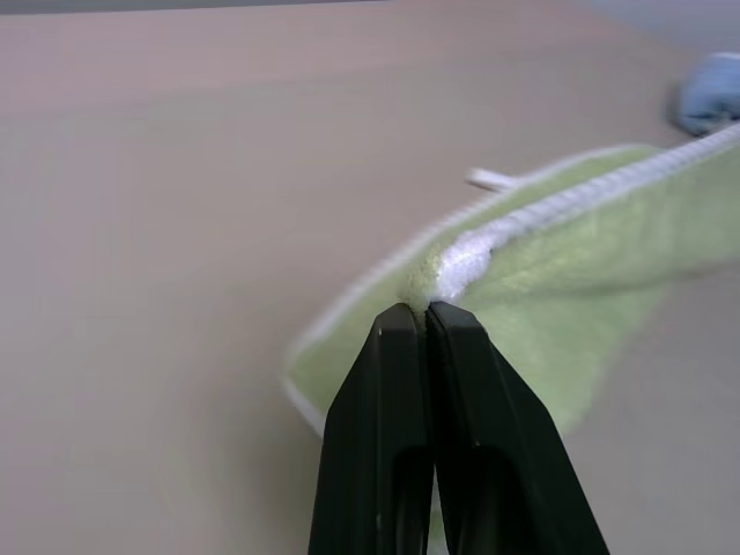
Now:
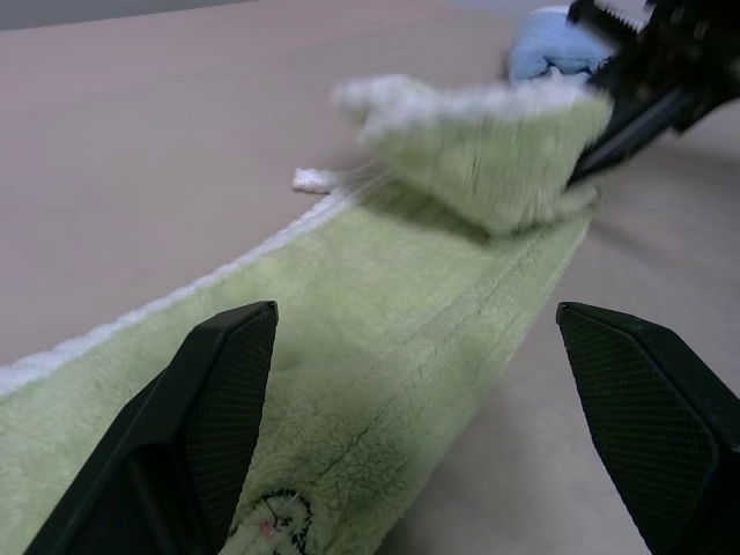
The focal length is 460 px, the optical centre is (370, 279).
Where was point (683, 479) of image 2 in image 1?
on the gripper
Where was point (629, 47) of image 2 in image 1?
out of view
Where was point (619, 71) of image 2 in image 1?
out of view
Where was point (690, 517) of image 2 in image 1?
on the gripper
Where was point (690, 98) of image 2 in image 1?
out of view
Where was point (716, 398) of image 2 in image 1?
on the gripper
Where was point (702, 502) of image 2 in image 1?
on the gripper
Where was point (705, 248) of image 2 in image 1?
out of view
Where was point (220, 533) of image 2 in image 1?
on the gripper
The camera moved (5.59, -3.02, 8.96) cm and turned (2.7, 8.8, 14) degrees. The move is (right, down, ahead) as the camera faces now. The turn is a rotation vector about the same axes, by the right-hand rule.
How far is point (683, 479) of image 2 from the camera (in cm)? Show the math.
Same point in image 1: it moves with the camera, so can't triangulate
Depth by eye ≈ 6.3 cm
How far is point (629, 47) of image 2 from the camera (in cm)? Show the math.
Same point in image 1: out of view, so can't triangulate
Depth by eye ≈ 17.7 cm
